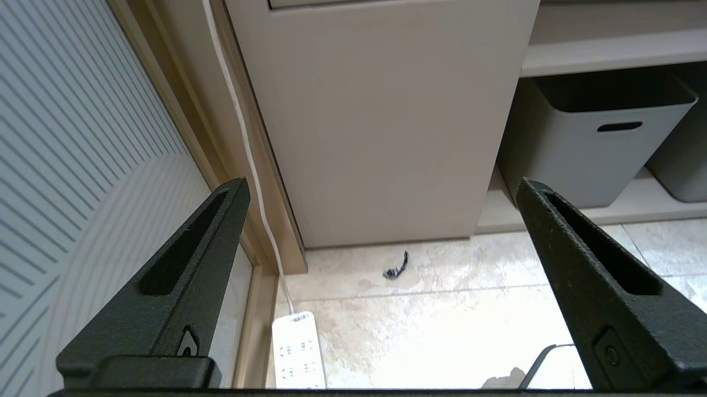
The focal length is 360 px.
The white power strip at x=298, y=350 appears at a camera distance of 0.662 m.
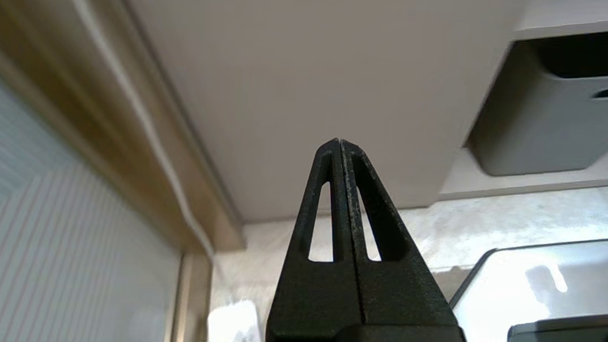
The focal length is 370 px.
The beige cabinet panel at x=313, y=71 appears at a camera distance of 0.411 m.
